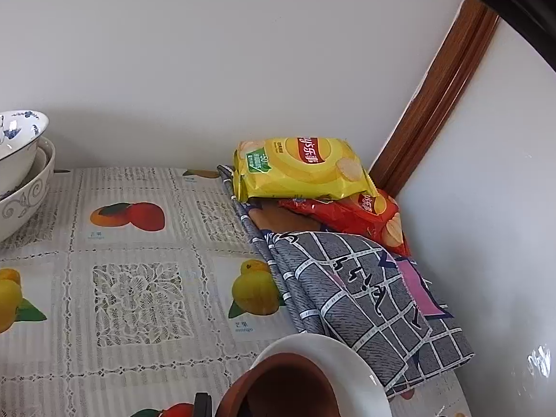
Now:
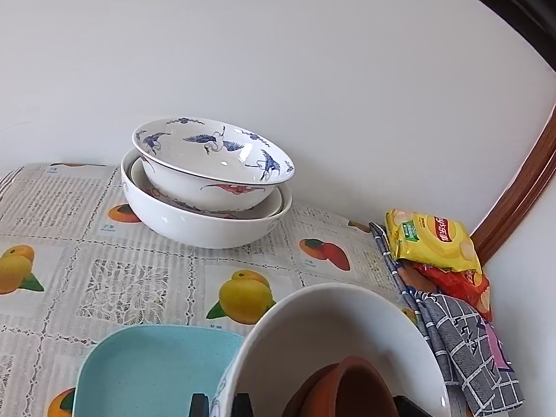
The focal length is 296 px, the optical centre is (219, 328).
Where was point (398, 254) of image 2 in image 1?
[243, 194]
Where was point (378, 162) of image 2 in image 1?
[208, 91]
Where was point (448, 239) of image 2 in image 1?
[318, 160]
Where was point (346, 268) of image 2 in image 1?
[158, 227]
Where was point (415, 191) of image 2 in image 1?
[276, 116]
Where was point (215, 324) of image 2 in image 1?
out of view
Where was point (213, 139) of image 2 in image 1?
out of view
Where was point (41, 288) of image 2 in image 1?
out of view
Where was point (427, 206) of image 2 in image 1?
[299, 131]
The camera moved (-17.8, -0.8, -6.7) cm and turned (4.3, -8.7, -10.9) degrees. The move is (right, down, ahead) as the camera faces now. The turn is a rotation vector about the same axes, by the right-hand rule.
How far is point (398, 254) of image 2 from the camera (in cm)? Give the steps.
Same point in image 1: (243, 194)
Lens distortion: too large to triangulate
Estimated depth ≈ 40.2 cm
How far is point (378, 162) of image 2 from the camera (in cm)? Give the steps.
Same point in image 1: (208, 91)
Lens distortion: too large to triangulate
Estimated depth ≈ 38.9 cm
